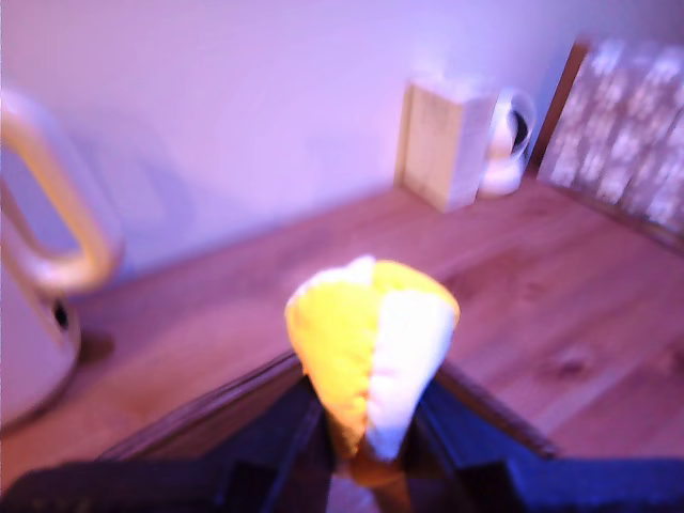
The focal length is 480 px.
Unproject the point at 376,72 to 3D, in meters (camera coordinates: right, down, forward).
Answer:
(0.034, -0.206, 0.529)

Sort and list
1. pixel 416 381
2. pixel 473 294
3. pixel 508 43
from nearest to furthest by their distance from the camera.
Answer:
pixel 416 381
pixel 473 294
pixel 508 43

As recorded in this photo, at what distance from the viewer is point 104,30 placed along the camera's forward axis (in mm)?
366

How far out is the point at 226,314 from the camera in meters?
0.45

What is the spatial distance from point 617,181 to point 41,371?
0.65m

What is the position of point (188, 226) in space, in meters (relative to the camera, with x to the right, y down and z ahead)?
(-0.171, -0.038, 0.528)

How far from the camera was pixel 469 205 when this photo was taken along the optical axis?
1.878 feet

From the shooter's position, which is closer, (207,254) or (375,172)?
(207,254)

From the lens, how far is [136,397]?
39.0cm

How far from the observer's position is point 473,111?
1.742 feet

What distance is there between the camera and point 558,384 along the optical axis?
39.6 cm

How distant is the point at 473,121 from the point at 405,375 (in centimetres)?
50.0

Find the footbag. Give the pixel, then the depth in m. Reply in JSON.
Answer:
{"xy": [371, 348], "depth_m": 0.089}

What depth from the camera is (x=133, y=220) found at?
49.0cm

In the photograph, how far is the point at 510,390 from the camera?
39.2 cm

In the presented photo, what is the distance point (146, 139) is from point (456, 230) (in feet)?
1.08

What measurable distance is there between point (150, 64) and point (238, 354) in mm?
255

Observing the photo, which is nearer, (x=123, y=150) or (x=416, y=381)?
(x=416, y=381)
